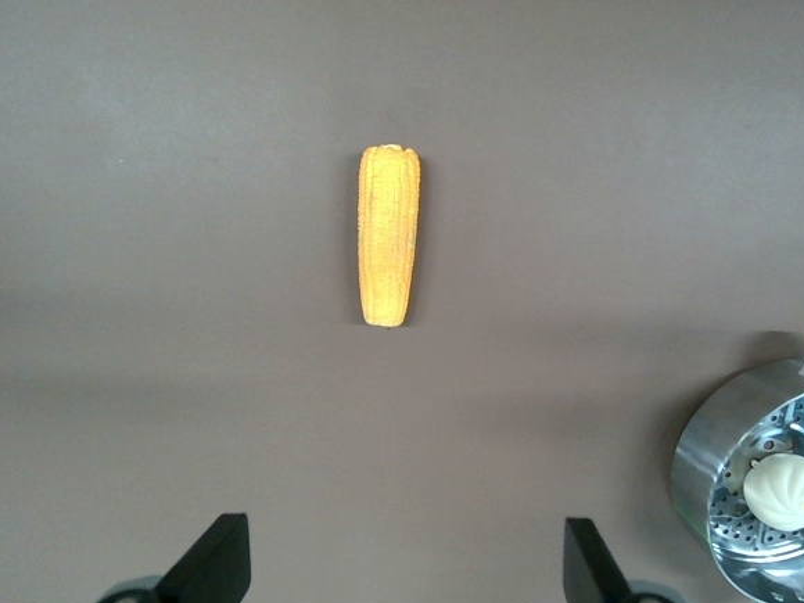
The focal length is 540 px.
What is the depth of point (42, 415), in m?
0.513
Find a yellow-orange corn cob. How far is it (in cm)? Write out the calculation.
Pixel: (390, 167)
Endpoints: (383, 324), (390, 146)
Size in the image = √((390 - 383)² + (324 - 146)²) = 178 px
Actual size ≈ 15.1 cm
Depth = focal length × actual size / size in the image = 540 × 15.1 / 178 = 45.8 cm
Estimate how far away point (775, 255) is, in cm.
51.9
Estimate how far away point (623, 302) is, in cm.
52.2
